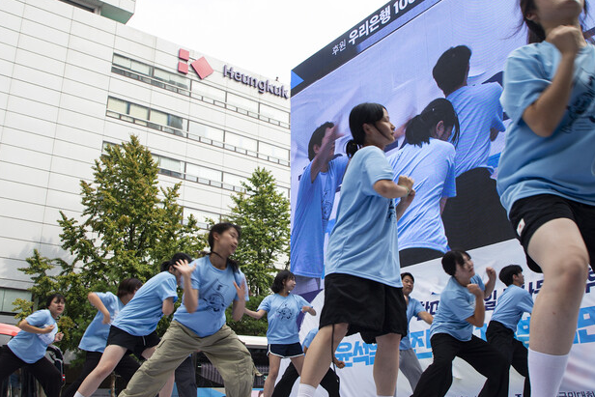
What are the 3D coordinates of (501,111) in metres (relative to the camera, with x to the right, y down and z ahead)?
(2.76, -1.17, 7.64)

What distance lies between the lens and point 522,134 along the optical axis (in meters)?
2.18

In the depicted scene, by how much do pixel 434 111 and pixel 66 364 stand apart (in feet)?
60.8

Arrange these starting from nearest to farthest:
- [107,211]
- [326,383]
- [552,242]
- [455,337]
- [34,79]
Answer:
[552,242] → [455,337] → [326,383] → [107,211] → [34,79]

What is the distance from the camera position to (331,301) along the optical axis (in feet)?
10.5

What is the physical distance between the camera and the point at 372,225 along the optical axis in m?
3.35

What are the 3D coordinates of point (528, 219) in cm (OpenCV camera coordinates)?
(83, 8, 201)

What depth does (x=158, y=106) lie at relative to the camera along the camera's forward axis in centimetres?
3202

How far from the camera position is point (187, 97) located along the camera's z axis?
33417 mm

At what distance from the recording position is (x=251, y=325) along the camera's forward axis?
23.5 metres

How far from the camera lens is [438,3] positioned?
9083mm

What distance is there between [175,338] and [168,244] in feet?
53.1

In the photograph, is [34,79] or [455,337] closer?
[455,337]

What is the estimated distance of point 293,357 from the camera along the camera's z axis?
7.10m

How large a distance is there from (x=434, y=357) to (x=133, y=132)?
27.4 meters

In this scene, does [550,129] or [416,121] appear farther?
[416,121]

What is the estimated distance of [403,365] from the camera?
7178 mm

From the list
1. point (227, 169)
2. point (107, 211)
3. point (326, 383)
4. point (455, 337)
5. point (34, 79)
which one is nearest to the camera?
point (455, 337)

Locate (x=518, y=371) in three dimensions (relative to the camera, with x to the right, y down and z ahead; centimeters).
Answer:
(253, 198, 643)

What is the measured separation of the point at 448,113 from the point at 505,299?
327 centimetres

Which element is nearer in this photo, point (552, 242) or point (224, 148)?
point (552, 242)

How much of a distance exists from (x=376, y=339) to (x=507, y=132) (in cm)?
156

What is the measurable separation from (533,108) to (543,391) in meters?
0.98
